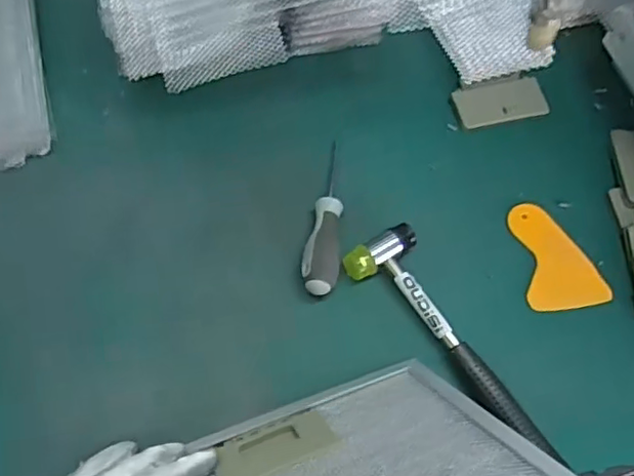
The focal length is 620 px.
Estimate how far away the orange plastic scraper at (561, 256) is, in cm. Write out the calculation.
Endpoints: (534, 203), (562, 311)
True size: about 9.6 cm
Size in the image = sqrt((562 - 534)^2 + (311 - 203)^2) = 112 px
Depth = focal length * true size / size in the image = 620 * 9.6 / 112 = 53.1 cm
